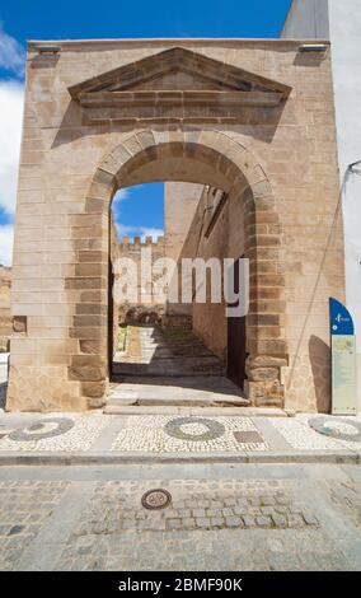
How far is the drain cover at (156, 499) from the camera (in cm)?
277.3
